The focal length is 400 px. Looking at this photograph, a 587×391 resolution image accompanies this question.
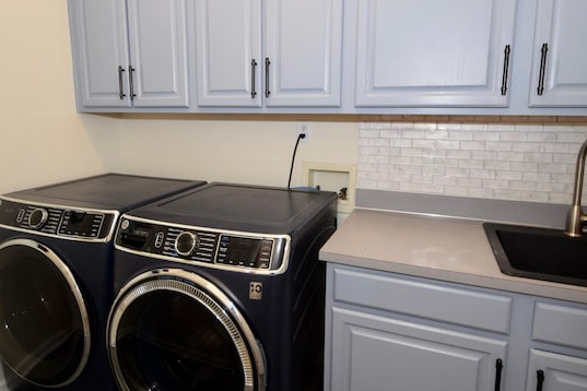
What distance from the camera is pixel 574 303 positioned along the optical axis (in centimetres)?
112

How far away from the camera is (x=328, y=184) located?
6.57 feet

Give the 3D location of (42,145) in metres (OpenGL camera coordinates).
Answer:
(-1.26, 0.25, -1.99)

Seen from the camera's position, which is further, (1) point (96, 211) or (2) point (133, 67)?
(2) point (133, 67)

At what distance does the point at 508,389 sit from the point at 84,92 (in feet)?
7.42

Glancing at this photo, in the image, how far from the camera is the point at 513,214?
167 centimetres

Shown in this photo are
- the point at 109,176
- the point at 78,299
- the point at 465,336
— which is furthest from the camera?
the point at 109,176

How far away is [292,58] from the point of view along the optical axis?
5.29ft

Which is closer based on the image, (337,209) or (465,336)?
(465,336)

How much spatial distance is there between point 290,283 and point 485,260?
25.3 inches

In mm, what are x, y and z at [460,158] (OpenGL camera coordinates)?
(721, 158, -1720)

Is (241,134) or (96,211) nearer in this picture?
(96,211)

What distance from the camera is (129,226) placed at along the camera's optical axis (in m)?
1.48

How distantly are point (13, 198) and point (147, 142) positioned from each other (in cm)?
80

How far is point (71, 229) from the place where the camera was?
60.7 inches

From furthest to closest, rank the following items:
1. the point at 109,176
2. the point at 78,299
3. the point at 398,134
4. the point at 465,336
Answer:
the point at 109,176 > the point at 398,134 > the point at 78,299 > the point at 465,336

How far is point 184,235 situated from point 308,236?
442mm

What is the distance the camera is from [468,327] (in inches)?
49.0

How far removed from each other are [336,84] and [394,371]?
108 centimetres

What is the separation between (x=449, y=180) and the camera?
175 cm

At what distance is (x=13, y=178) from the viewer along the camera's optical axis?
1.88 metres

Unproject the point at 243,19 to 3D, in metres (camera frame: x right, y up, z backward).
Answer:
(-0.21, 0.73, -1.66)

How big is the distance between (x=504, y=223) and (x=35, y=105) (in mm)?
2232
